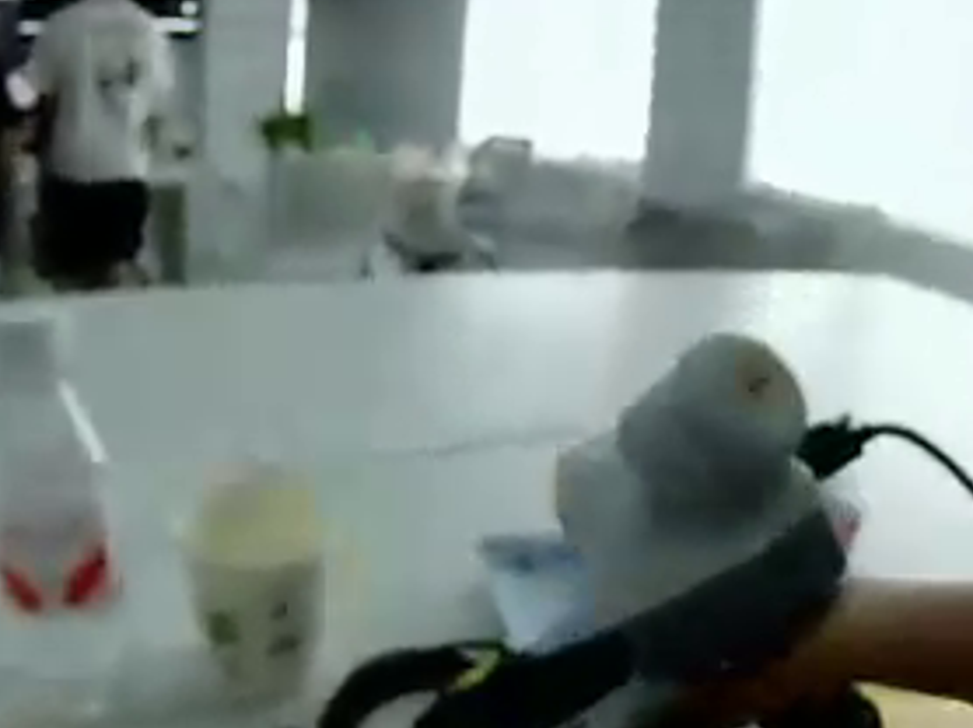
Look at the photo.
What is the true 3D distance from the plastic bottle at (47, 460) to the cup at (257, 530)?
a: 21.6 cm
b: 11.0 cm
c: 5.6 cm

b

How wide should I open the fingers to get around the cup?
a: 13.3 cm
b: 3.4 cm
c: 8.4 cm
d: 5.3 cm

d

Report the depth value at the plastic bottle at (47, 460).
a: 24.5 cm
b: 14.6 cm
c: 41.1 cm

a

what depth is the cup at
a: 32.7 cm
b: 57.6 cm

a

